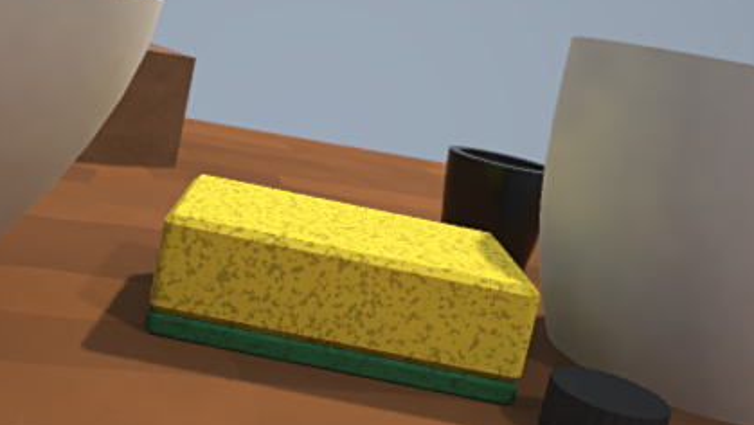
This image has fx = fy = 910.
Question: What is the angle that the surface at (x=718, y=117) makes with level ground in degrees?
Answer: About 89°.

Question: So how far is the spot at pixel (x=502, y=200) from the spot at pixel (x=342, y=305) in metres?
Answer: About 0.157 m.

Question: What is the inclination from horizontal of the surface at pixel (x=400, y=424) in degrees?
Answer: About 0°.

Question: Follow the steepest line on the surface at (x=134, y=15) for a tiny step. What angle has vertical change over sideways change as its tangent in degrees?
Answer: About 81°.

